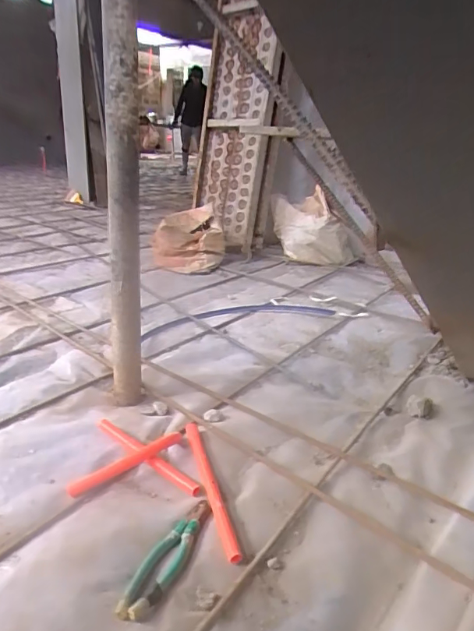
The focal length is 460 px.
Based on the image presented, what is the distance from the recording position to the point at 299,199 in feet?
8.727

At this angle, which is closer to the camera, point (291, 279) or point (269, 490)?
point (269, 490)

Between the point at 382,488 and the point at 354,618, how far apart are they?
0.264 meters

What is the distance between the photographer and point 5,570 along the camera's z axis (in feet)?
2.092

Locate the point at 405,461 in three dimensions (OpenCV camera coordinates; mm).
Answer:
(326, 284, 890)

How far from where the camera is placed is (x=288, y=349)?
4.553 feet

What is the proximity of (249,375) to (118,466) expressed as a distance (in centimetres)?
46.4

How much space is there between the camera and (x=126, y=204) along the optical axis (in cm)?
91.7

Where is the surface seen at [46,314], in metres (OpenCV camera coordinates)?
(-0.649, -0.004, 1.561)

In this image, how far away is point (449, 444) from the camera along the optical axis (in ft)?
3.104

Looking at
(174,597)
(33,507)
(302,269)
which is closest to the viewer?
(174,597)

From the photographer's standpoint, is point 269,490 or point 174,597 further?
point 269,490

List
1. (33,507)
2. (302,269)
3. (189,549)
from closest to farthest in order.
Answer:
(189,549) < (33,507) < (302,269)

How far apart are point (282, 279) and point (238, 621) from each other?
5.697 ft

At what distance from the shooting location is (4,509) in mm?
751

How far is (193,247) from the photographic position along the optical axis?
7.144 ft

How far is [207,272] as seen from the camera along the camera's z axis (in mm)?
2150

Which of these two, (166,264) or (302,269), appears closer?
(166,264)

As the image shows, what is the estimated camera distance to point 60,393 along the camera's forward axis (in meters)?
1.078

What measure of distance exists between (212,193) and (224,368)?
68.10 inches

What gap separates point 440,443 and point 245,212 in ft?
5.744

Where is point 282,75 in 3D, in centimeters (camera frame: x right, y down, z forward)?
(23.4, -123.4, 235.3)

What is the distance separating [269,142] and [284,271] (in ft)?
2.073
